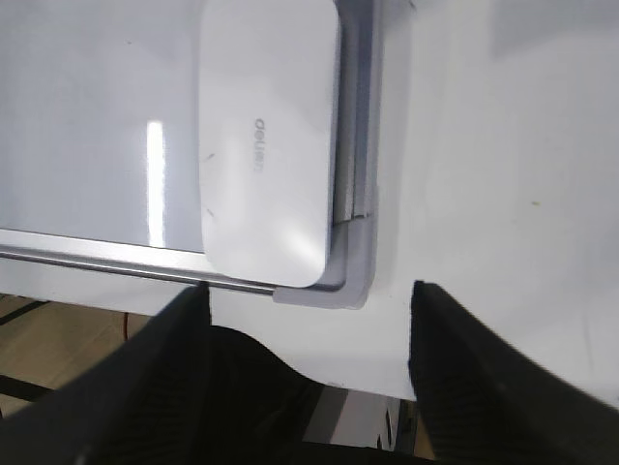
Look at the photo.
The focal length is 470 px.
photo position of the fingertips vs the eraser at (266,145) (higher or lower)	Lower.
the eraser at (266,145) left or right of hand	Left.
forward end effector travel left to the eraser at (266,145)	10.1 cm.
